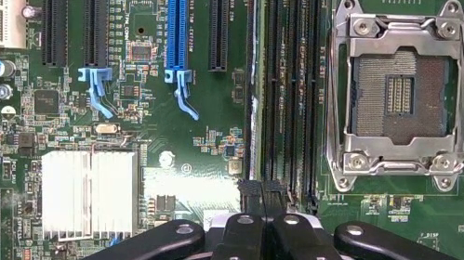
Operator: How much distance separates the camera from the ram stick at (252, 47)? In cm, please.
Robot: 19cm
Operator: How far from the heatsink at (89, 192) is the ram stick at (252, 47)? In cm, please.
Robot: 11cm
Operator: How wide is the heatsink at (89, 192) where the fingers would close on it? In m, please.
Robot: 0.04m
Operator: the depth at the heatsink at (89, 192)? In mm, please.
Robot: 180mm
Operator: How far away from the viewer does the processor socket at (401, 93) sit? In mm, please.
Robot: 192mm
